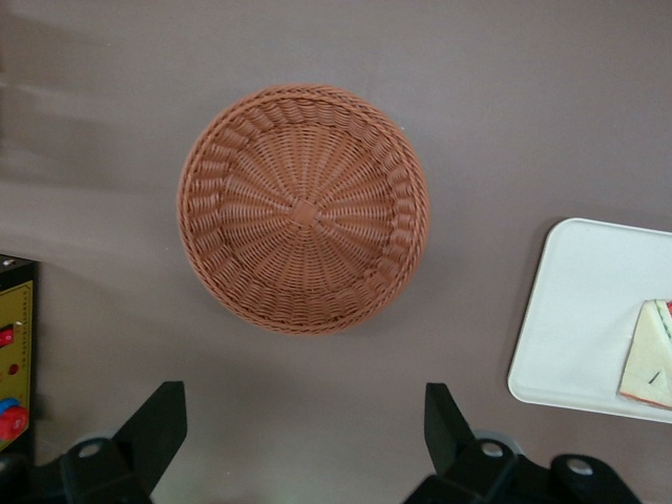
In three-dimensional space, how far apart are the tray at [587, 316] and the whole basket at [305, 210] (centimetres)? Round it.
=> About 41 cm.
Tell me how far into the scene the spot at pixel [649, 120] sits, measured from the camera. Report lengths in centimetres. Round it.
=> About 49 cm.
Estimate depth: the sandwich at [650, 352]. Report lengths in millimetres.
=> About 537 mm.
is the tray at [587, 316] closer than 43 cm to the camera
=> Nope.
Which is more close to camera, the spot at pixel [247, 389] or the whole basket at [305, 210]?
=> The whole basket at [305, 210].
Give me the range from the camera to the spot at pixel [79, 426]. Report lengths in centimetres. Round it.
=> About 61 cm.
